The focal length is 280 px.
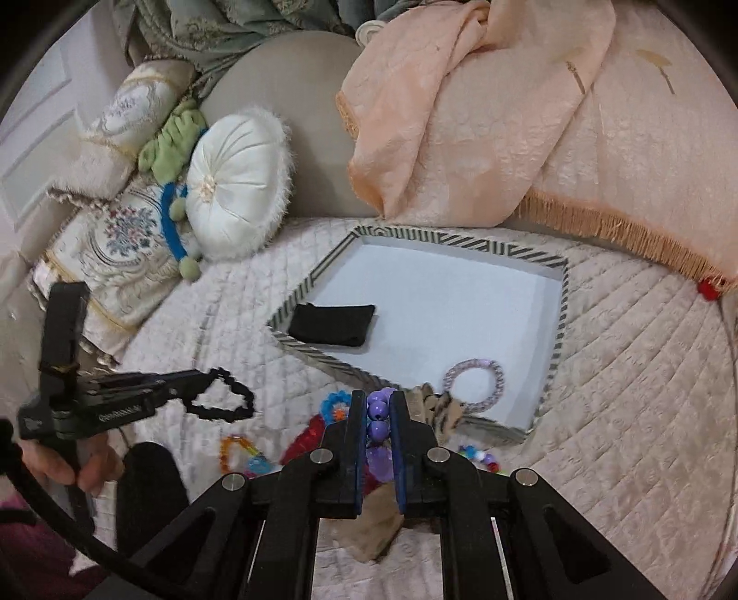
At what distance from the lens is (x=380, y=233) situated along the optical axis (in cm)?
43.6

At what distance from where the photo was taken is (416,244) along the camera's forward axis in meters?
0.412

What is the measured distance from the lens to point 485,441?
0.732 feet

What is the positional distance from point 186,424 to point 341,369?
0.809ft

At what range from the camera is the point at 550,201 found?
314 millimetres

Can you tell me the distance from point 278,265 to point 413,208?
27.7 cm

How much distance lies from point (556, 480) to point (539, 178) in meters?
0.366

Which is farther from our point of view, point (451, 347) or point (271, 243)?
point (271, 243)

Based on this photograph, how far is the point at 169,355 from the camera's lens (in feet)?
1.472

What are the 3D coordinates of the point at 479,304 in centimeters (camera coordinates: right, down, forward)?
(12.9, -2.8, 32.1)

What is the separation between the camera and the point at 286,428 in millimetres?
288

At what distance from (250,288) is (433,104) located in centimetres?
45.7

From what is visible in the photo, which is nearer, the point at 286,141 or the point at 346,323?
the point at 346,323

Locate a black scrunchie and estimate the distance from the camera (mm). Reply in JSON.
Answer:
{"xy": [225, 399], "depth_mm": 336}

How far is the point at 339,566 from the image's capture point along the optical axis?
17.8 centimetres

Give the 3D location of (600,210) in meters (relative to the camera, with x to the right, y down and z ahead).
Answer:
(0.321, -0.164, 0.276)

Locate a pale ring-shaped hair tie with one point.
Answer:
(473, 383)

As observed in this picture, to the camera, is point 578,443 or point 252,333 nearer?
point 578,443

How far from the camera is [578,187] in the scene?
0.895 feet
